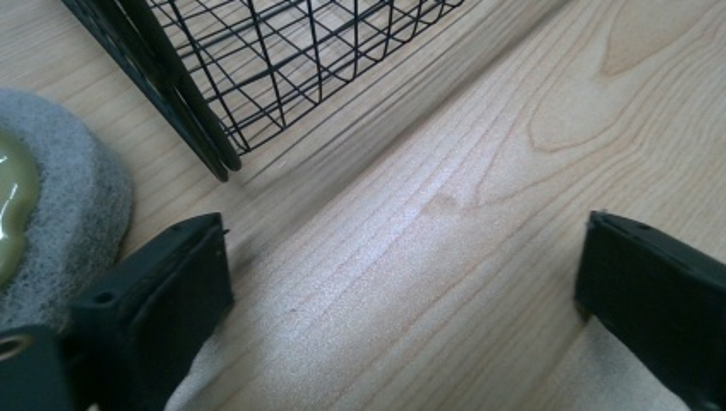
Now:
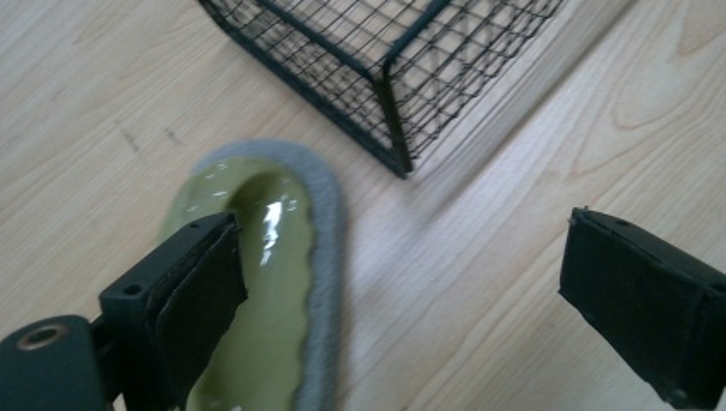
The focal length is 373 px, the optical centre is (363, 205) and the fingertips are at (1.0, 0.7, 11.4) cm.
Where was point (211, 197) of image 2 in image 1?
out of view
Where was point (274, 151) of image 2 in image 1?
[12, 108]
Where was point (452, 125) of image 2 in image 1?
[319, 118]
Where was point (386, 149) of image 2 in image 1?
[196, 129]
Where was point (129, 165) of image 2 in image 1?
out of view
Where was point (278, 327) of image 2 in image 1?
out of view
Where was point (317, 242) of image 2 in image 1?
[24, 266]
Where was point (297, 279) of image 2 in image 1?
out of view
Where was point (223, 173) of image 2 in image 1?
out of view
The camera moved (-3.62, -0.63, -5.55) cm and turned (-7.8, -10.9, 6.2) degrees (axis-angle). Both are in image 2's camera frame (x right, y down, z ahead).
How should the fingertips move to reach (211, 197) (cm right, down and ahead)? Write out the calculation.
In image 1: out of view, so can't triangulate
Estimated depth: about 14.4 cm
Right of the camera = (x - centre x) * depth / focal length = (211 - 363) * 14.4 / 373 = -5.9 cm
Down from the camera = (y - centre y) * depth / focal length = (197 - 205) * 14.4 / 373 = -0.3 cm
From the fingertips = (right, down, depth) - fingertips = (-5.9, -0.3, 14.4) - (1.0, 0.7, 11.4) = (-6.9, -1.0, 3.0) cm
Between the fingers? no
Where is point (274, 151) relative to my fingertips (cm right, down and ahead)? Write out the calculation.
In image 1: (12, 108)
Lens distortion: small
Corrected for the turn = (12, 108) rotated by (7.8, 10.9, -6.2) degrees = (108, 101)
Parallax in x = 108 - 274 = -166 px
Pixels from centre = 108 - 363 = -255 px
Depth = (focal length * move right - pixels from centre * move ahead) / parallax = (373 * (-3.62) - (-255) * (-5.55)) / (-166) = (-1350.26 - 1415.25) / (-166) = -2765.51 / (-166) = 16.7 cm
Right of the camera = (x - centre x) * depth / focal length = (274 - 363) * 16.7 / 373 = -4.0 cm
Down from the camera = (y - centre y) * depth / focal length = (151 - 205) * 16.7 / 373 = -2.4 cm
From the fingertips = (right, down, depth) - fingertips = (-4.0, -2.4, 16.7) - (1.0, 0.7, 11.4) = (-5.0, -3.1, 5.3) cm
Between the fingers? no
